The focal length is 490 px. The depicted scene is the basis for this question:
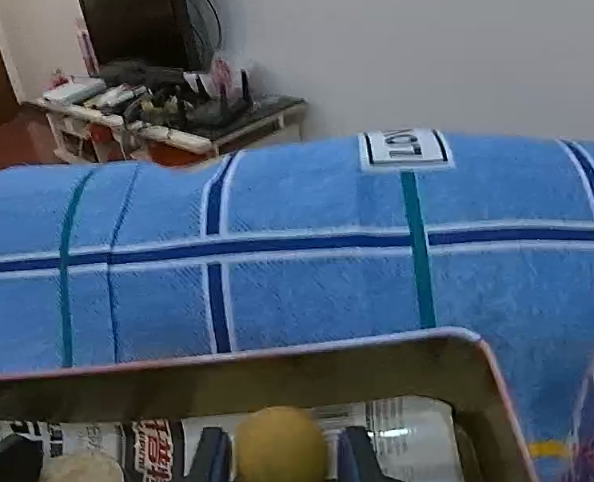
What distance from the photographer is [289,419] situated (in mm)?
108

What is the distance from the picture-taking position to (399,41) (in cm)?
113.3

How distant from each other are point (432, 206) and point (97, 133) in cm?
195.6

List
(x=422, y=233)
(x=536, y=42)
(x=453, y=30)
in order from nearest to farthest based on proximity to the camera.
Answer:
1. (x=422, y=233)
2. (x=536, y=42)
3. (x=453, y=30)

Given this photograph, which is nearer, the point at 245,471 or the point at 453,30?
the point at 245,471

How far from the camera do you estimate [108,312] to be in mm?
196

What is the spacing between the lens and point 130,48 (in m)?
1.781

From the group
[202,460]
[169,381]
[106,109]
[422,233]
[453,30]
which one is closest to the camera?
[202,460]

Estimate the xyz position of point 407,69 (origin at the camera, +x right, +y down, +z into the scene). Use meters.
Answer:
(0.274, -0.433, 1.160)

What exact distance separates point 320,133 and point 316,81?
0.165 m

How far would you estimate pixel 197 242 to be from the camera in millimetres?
193

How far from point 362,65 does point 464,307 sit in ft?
3.933

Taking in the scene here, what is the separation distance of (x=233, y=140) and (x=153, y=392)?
4.097 feet

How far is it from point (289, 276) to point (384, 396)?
56 millimetres

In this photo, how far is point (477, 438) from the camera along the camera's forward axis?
14.6 cm

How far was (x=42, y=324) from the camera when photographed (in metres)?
0.204

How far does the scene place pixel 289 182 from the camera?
19.8 cm

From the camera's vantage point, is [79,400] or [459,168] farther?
[459,168]

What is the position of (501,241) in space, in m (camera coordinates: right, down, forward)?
(0.076, -0.002, 0.173)

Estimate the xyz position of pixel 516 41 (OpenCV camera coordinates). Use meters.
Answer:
(0.461, -0.438, 0.911)

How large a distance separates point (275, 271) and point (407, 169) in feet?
0.219

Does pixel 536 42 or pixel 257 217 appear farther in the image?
pixel 536 42

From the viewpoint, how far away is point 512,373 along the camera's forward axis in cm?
15.8
